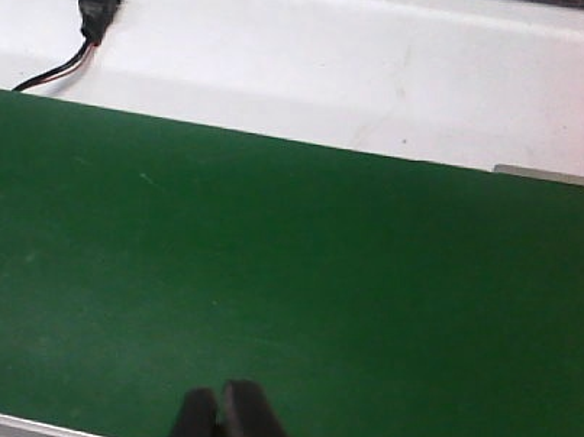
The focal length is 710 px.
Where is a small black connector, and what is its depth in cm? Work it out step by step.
Pixel: (99, 3)
Edges: (78, 4), (112, 17)
Size in pixels = sqrt((112 - 78)^2 + (17 - 4)^2) = 36 px
Real size: about 2.1 cm
Distance = focal length * real size / size in pixels = 710 * 2.1 / 36 = 41.4 cm
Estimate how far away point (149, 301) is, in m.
0.29
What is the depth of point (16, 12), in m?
0.46
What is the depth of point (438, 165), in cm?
31.5
